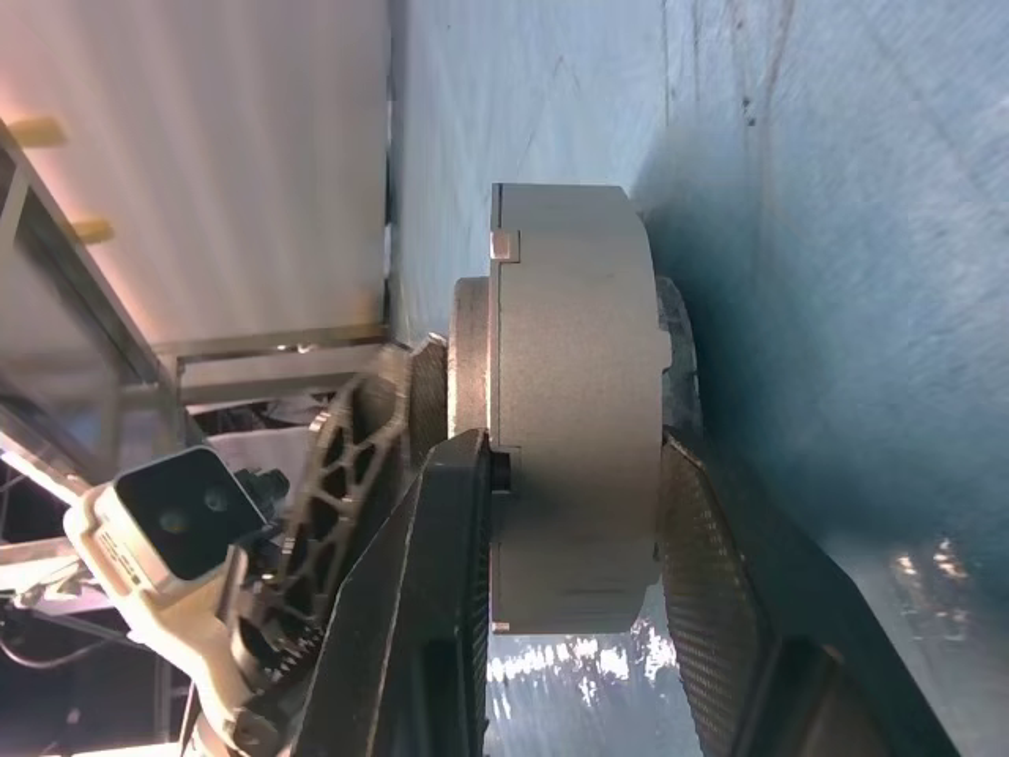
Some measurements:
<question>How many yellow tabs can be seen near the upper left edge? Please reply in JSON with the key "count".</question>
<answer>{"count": 2}</answer>
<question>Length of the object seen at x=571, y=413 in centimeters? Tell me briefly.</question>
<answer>Approximately 7.7 centimeters.</answer>
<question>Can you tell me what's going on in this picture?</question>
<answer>A dark gripper with textured pads is holding a grey metallic part above a shiny bluish surface, with a white device and metal framing off to the left.</answer>
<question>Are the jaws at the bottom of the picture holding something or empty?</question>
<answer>Holding something</answer>
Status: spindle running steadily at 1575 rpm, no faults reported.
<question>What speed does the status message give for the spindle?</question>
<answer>The spindle is running at 1575 rpm.</answer>
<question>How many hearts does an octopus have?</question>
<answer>Three hearts</answer>
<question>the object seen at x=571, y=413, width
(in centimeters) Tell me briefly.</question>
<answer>3.4 centimeters</answer>
